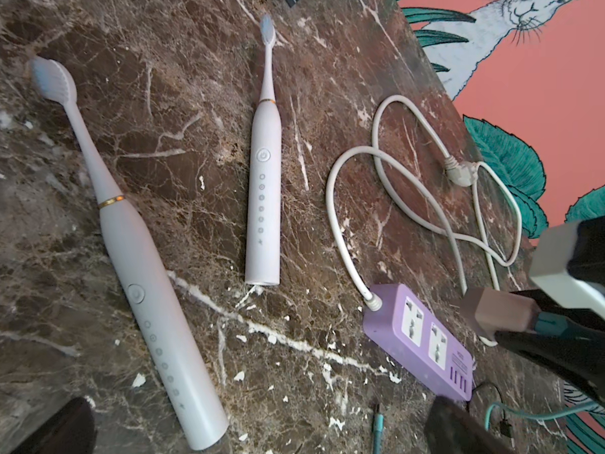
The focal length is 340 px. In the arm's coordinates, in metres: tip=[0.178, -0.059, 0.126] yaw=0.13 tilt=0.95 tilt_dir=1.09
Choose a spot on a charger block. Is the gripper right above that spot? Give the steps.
Charger block: pixel (405, 328)
Where the gripper would land: (121, 368)
Offset right in the image ≈ 0.239 m
Offset up in the image ≈ 0.015 m
Image right, in the arm's axes = (cos(yaw), sin(yaw)) = (cos(0.13), sin(0.13)) = (0.992, 0.130)
Image up, in the arm's axes = (-sin(yaw), cos(yaw)) = (-0.130, 0.992)
Move = offset right × image right + offset up × image up = 0.239 × (0.992, 0.130) + 0.015 × (-0.130, 0.992) = (0.235, 0.046) m
Target = tip + move = (0.178, -0.059) + (0.235, 0.046) = (0.413, -0.013) m
Distance to move = √(0.235² + 0.046²) = 0.239 m
Lined up (within 0.02 m)? 0.239 ≥ 0.02, so no
